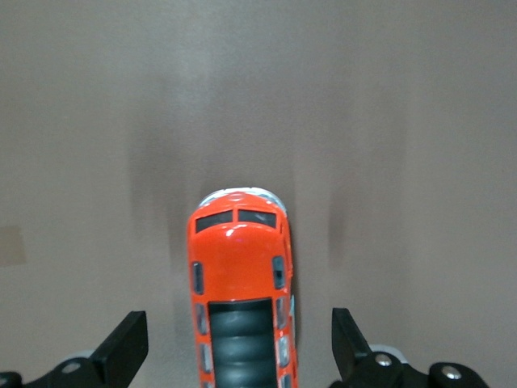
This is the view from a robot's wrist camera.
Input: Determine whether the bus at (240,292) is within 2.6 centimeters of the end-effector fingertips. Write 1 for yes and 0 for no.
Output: 0
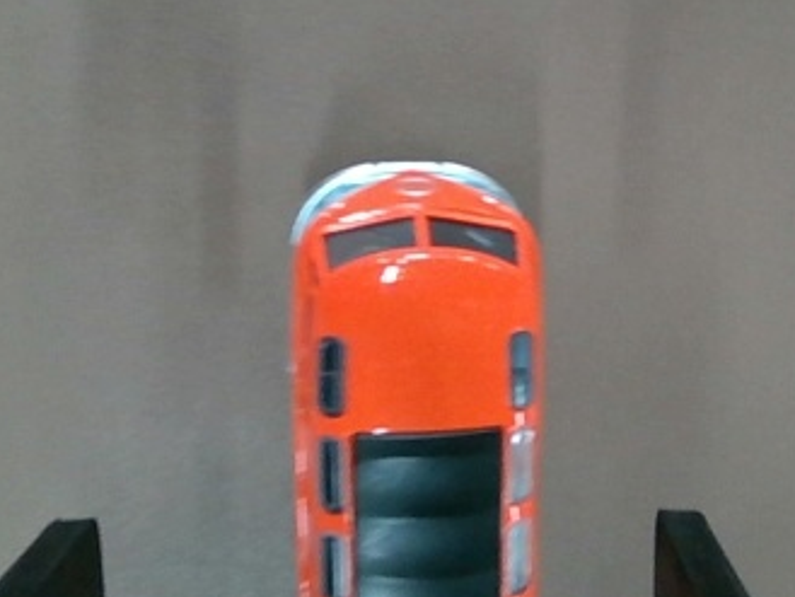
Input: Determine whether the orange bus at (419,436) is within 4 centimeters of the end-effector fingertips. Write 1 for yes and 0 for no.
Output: 1
